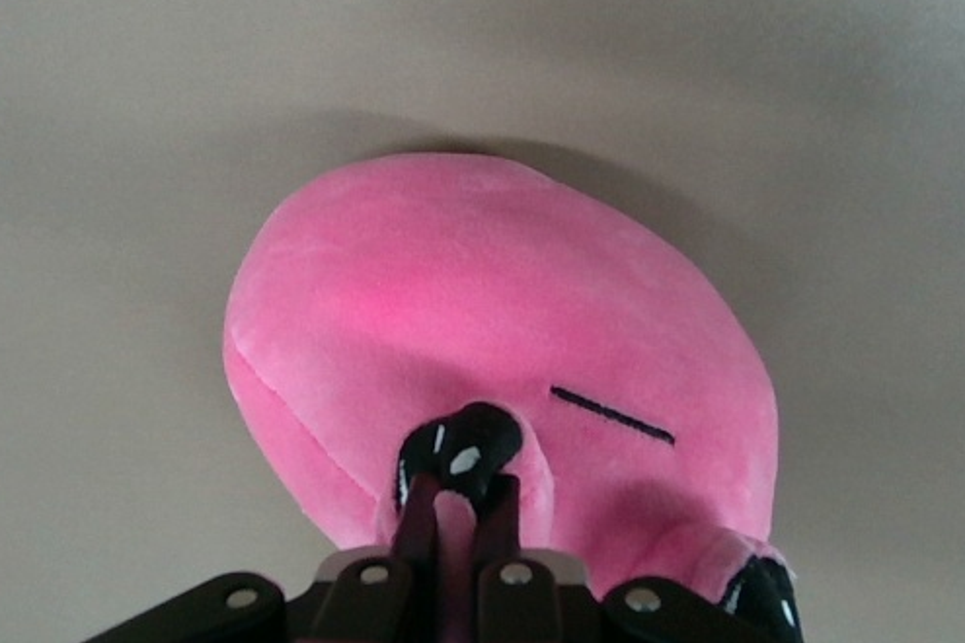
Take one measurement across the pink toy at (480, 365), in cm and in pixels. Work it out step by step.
Physical span ≈ 15.5 cm
Edge pixels: (229, 309), (775, 431)
Span in the image = √((775 − 229)² + (431 − 309)²) = 559 px
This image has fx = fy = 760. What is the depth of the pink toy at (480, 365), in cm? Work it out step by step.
Distance from the camera = focal length × physical span ÷ span in the image = 760 × 15.5 ÷ 559 = 21.1 cm
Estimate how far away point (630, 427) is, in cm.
19.1
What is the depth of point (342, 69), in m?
0.27
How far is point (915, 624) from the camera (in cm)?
39.0
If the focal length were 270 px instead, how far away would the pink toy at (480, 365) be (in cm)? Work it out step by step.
Distance from the camera = focal length × physical span ÷ span in the image = 270 × 15.5 ÷ 559 = 7.5 cm
